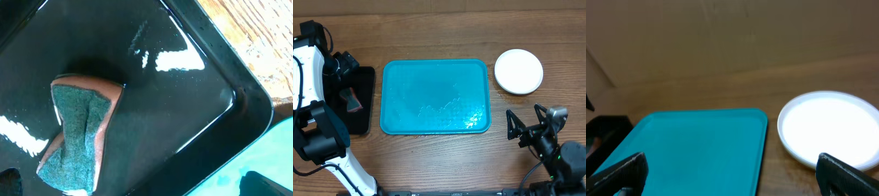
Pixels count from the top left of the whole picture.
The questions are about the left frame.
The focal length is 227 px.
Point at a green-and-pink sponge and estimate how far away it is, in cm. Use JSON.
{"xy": [79, 139], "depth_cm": 17.0}
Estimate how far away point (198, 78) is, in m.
0.189
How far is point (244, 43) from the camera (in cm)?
18.7
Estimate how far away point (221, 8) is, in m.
0.176
